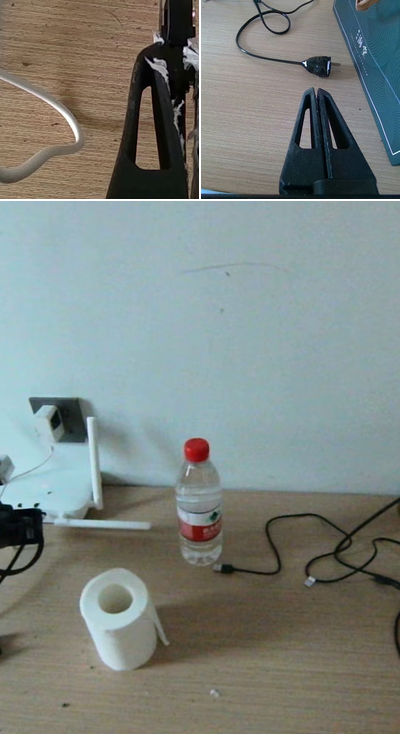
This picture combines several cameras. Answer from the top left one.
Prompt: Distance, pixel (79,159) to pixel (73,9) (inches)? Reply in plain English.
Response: I'd say 2.5 inches.

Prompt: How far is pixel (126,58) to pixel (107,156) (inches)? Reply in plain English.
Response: I get 1.6 inches.

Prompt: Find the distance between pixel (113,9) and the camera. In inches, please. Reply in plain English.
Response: Approximately 6.3 inches.

